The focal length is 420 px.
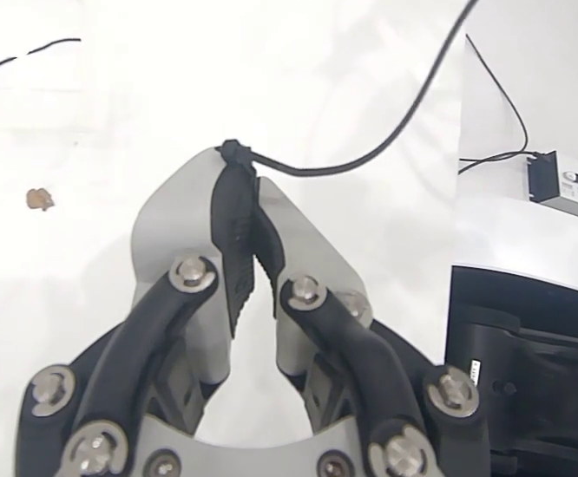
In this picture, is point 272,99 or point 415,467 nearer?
point 415,467

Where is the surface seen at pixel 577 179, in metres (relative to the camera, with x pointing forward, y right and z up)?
(1.101, 0.739, 0.152)

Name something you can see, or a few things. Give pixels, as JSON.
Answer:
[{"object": "zip tie", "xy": [327, 169]}]

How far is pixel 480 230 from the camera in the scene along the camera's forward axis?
0.636m

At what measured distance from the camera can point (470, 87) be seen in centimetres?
118.0

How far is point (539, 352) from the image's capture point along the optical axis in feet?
2.291

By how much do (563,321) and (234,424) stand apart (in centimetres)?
66.4

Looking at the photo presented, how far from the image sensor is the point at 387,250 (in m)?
0.264

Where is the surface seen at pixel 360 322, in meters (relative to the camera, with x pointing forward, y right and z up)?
(0.087, 0.014, -0.016)

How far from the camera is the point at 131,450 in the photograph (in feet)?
0.208

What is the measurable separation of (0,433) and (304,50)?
0.270 metres

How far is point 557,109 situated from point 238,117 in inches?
54.09

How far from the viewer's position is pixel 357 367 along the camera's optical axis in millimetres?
74

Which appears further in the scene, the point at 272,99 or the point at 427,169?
the point at 427,169

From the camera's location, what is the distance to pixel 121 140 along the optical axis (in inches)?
8.57

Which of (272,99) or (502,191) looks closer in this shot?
(272,99)

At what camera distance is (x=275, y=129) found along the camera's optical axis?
252 mm
